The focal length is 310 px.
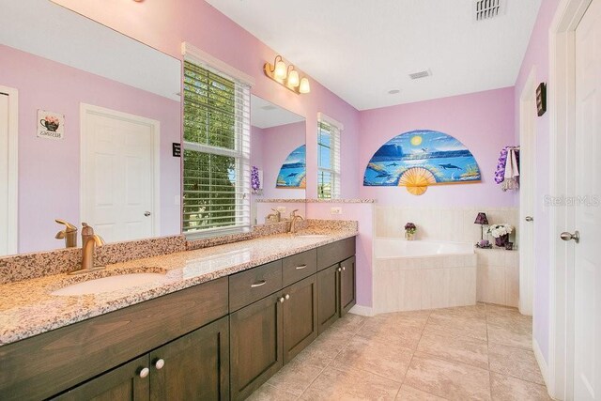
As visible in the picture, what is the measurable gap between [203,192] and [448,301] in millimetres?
2706

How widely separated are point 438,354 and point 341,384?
2.71 ft

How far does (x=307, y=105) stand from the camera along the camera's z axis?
3312mm

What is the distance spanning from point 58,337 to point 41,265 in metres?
0.57

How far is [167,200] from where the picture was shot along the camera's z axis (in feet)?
5.98

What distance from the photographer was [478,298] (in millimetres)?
3369

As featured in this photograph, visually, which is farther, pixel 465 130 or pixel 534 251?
pixel 465 130

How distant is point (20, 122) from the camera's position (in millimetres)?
1217

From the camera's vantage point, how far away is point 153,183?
1743 mm

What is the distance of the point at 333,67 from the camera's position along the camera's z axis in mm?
3127

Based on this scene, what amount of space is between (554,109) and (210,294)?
2049 millimetres

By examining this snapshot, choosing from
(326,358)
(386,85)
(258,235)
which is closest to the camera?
(326,358)

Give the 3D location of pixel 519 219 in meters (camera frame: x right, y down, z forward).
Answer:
(2.23, 0.19, 3.14)

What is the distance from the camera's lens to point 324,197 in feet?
11.8

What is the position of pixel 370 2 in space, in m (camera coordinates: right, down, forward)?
(0.48, -1.36, 2.11)

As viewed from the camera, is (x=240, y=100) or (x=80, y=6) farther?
(x=240, y=100)

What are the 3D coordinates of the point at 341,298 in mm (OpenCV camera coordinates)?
(354, 847, 2672)

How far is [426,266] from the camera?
3.19 metres

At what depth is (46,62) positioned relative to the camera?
4.25 ft

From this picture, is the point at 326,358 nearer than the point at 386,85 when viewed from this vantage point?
Yes

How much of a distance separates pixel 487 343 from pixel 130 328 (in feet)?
8.30

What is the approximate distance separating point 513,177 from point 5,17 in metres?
3.97

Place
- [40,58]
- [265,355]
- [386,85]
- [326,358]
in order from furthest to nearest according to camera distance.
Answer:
[386,85]
[326,358]
[265,355]
[40,58]
